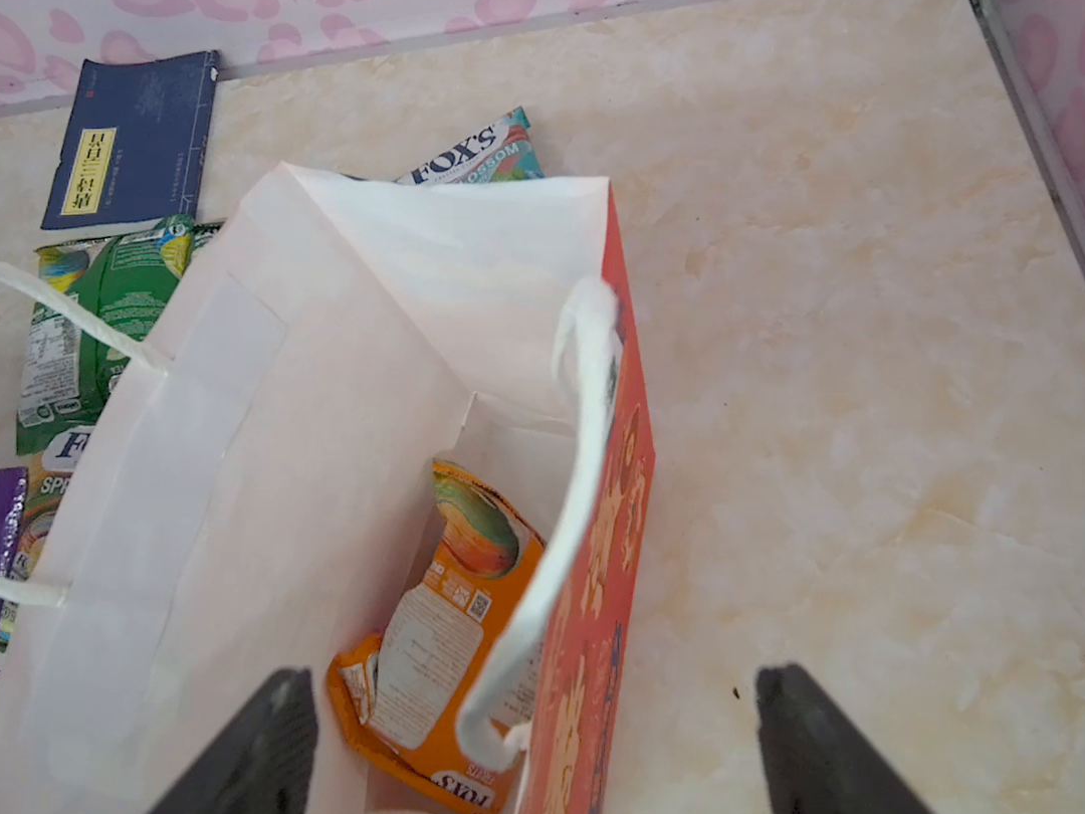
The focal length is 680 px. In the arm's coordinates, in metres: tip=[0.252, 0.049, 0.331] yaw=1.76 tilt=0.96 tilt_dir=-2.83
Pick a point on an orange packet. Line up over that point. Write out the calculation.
Orange packet: pixel (405, 676)
Spot straight below the gripper: (628, 699)
Offset right in the image: about -0.103 m
Offset up in the image: about 0.011 m
Image right, in the arm's axes = (cos(yaw), sin(yaw)) = (cos(1.76), sin(1.76)) = (-0.188, 0.982)
Image up, in the arm's axes = (-sin(yaw), cos(yaw)) = (-0.982, -0.188)
Move = offset right * image right + offset up * image up = -0.103 * (-0.188, 0.982) + 0.011 * (-0.982, -0.188) = (0.009, -0.103) m
New position = tip + move = (0.252, 0.049) + (0.009, -0.103) = (0.261, -0.054) m
Distance to move = sqrt(0.009^2 + (-0.103)^2) = 0.103 m
Lined up to begin with (within 0.02 m)? 0.103 >= 0.02, so no
